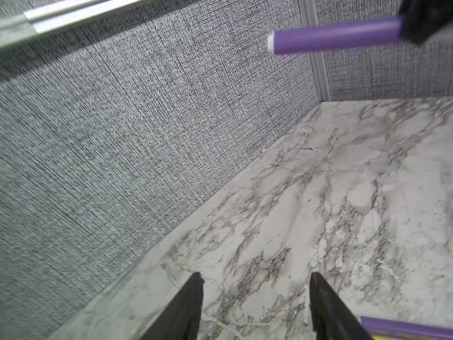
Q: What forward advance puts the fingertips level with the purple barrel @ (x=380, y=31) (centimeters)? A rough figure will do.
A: approximately 9 cm
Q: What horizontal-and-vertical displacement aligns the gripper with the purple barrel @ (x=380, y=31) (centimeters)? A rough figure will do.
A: right: 8 cm / up: 11 cm
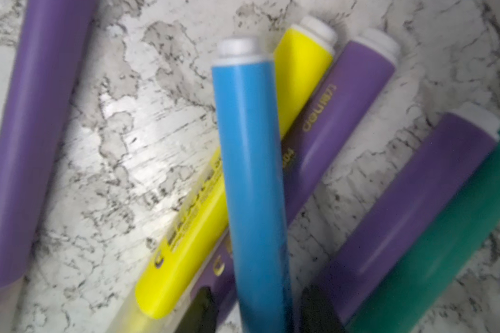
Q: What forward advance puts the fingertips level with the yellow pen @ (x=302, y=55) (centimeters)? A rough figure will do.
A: approximately 2 cm
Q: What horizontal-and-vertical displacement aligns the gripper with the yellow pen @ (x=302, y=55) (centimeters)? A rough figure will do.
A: right: 1 cm / up: 7 cm
